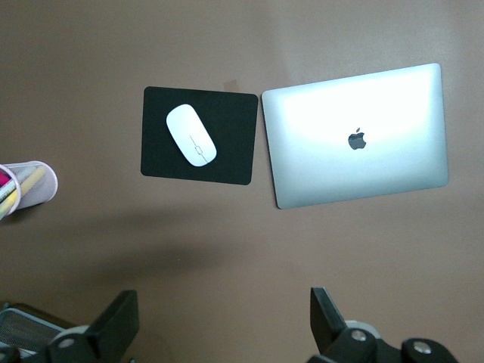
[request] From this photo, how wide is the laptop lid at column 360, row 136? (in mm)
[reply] Width-wise, the laptop lid at column 360, row 136 comes in at 209 mm.
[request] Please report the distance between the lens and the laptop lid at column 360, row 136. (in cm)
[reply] In this image, the depth of the laptop lid at column 360, row 136 is roughly 50.8 cm.
